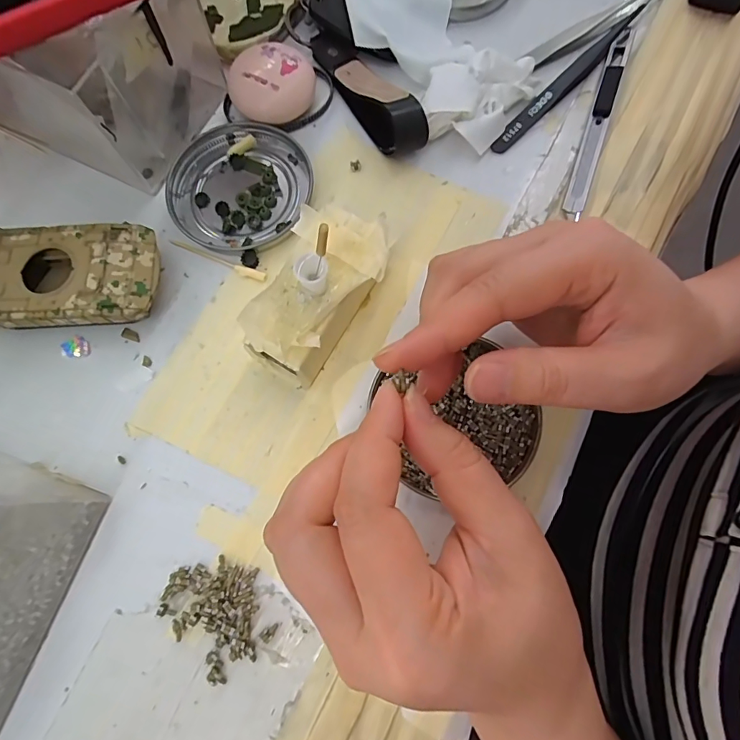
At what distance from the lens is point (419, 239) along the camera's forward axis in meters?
0.25

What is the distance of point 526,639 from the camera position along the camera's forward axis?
0.13 metres

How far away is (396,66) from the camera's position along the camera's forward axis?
10.44 inches

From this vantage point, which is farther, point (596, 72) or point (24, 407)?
point (596, 72)

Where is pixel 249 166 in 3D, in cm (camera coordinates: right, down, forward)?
(-7.0, -11.8, 26.1)

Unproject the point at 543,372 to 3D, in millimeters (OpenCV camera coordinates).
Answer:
(56, 1, 146)

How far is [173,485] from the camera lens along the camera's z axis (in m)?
0.22

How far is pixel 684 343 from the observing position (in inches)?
6.15

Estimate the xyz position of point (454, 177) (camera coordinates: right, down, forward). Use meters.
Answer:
(0.047, -0.108, 0.254)

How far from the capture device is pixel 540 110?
26.0 cm

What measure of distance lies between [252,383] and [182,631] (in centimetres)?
11.5

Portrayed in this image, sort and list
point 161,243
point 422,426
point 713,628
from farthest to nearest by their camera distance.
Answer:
point 161,243 → point 713,628 → point 422,426

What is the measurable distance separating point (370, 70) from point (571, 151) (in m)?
0.13

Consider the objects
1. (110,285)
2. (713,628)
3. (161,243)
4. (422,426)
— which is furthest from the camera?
(161,243)

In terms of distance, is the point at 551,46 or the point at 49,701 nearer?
the point at 49,701

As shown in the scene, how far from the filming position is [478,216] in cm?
24.9

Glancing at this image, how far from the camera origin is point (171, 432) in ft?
0.73

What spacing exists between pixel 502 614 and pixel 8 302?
0.25 metres

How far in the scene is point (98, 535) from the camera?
211mm

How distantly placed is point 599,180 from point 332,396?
188mm

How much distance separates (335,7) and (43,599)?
13.54 inches

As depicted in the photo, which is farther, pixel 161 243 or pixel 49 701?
pixel 161 243

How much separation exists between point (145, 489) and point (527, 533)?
0.17 m
